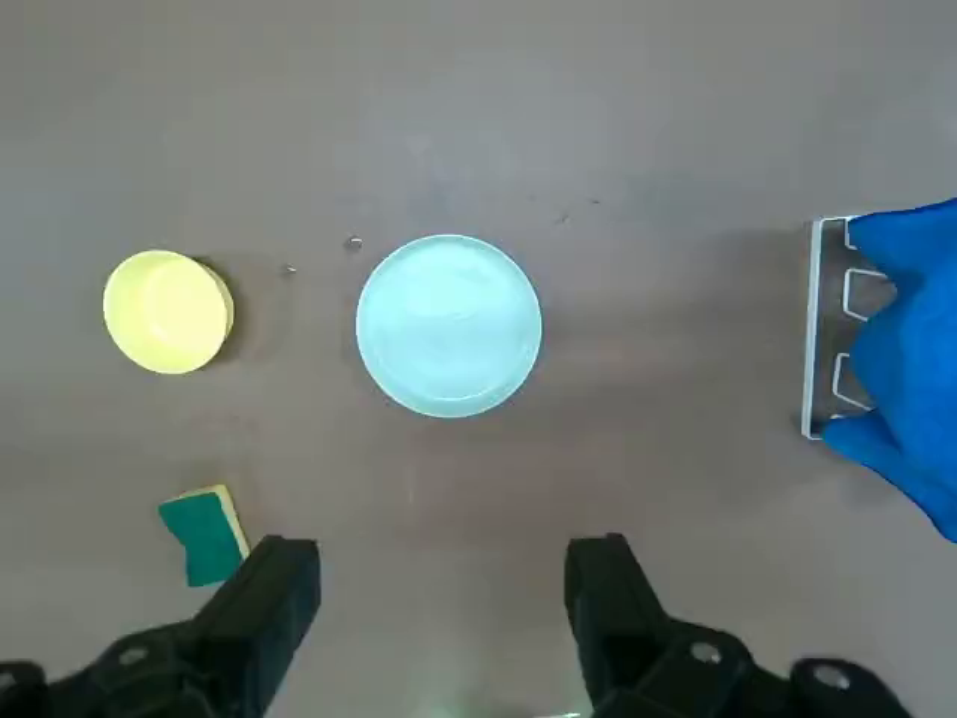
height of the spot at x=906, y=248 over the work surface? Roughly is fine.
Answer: It's 12 centimeters up.
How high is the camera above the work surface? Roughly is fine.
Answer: The camera is at 59 centimeters.
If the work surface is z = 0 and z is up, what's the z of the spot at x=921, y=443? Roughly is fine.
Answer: Its height is 17 centimeters.
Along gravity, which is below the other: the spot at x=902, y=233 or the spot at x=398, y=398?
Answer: The spot at x=398, y=398 is lower.
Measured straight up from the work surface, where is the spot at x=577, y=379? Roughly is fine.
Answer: It's 0 centimeters up.
